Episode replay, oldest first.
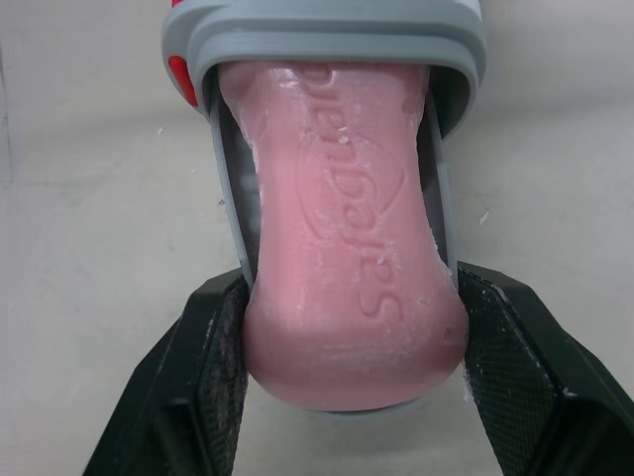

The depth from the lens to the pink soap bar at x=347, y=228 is 7.4 cm.
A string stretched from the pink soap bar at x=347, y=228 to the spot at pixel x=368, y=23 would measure 3.8 cm.
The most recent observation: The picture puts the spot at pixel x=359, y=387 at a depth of 7.4 cm.
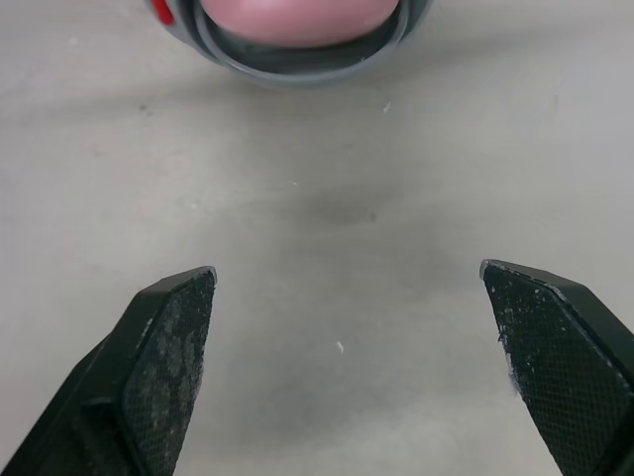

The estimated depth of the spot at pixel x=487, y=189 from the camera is 14.2 cm.
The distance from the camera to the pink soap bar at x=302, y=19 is 8.1 cm.
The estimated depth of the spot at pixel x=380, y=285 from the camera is 13.6 cm.
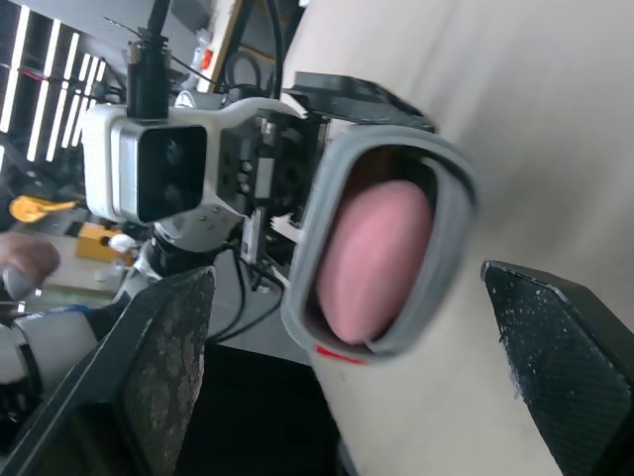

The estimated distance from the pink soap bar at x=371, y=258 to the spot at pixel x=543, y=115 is 14.0 cm.
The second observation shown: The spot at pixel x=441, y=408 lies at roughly 13.0 cm from the camera.
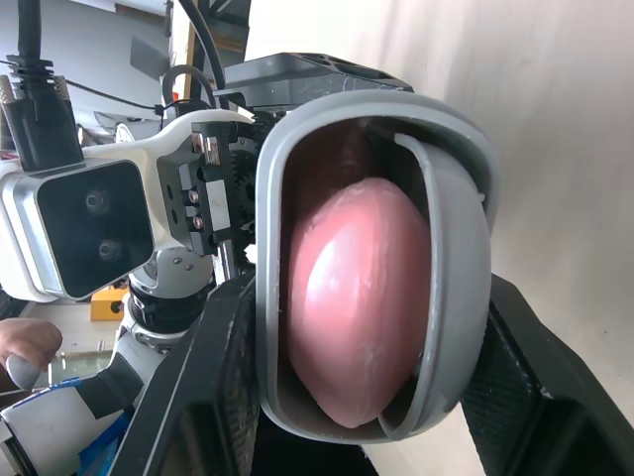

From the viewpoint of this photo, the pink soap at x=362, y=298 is 5.8 cm away.
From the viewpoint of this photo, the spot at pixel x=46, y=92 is 12.3 cm away.
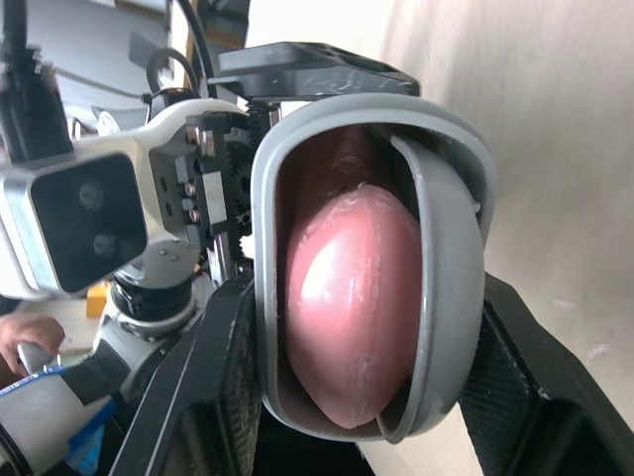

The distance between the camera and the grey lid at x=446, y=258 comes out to 5.7 cm.
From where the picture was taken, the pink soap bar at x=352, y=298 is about 5.8 cm away.
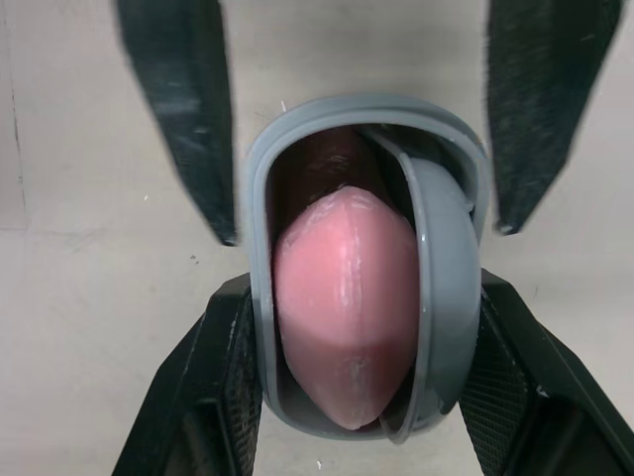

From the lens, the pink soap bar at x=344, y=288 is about 5.9 cm away.
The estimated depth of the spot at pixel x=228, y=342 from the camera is 6.5 cm.
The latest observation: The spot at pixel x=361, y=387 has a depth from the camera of 6.3 cm.
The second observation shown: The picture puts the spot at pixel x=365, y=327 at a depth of 13.4 cm.
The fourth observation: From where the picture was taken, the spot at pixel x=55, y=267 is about 12.1 cm away.
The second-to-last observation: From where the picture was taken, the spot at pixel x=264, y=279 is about 6.7 cm away.
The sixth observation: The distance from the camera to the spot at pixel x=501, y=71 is 6.4 cm.
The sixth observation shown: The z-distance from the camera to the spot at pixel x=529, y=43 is 6.2 cm.
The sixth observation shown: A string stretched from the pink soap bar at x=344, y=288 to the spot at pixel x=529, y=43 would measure 4.9 cm.
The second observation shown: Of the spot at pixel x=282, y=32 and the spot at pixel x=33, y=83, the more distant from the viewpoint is the spot at pixel x=33, y=83.
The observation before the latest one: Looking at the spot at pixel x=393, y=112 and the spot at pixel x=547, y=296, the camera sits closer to the spot at pixel x=393, y=112.
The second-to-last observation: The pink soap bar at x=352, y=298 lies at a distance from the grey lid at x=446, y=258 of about 1.5 cm.
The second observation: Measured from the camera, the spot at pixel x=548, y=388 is 7.3 cm away.
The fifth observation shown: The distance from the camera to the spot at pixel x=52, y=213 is 11.9 cm.
